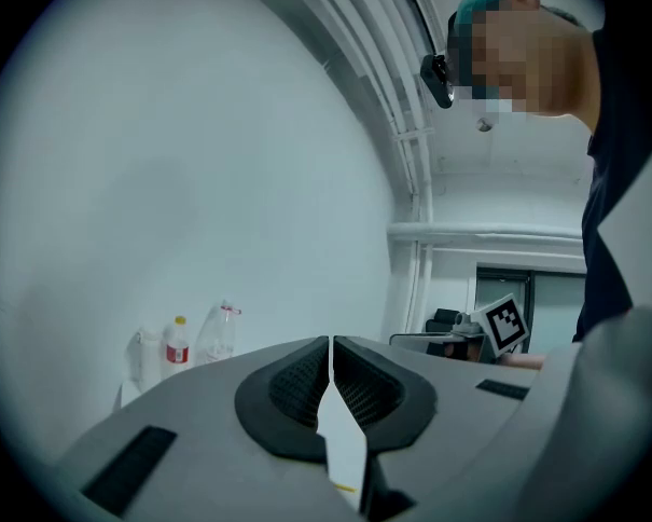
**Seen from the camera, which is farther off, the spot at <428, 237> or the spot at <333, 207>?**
spot at <428, 237>

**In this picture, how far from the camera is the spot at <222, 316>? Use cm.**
46.7

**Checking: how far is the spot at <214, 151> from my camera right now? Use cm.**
42.9

